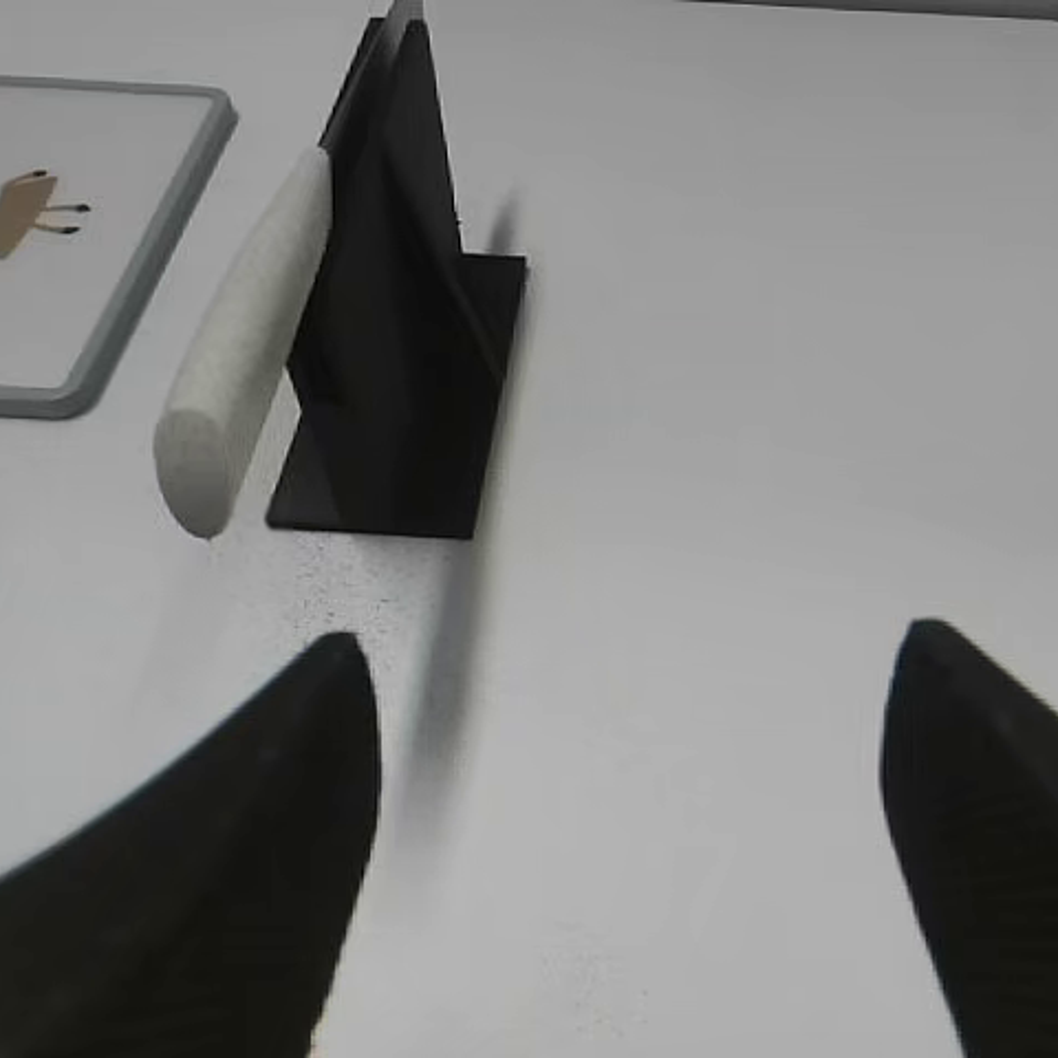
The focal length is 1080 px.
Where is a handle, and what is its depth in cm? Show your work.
Pixel: (228, 380)
Edge pixels: (204, 322), (286, 352)
Apparent size = √((286 - 204)² + (352 - 322)²) = 87 px
Actual size ≈ 2.3 cm
Depth = focal length × actual size / apparent size = 1080 × 2.3 / 87 = 28.6 cm
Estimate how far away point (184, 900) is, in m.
0.071
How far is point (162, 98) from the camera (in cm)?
57.2
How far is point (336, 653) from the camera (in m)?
0.107
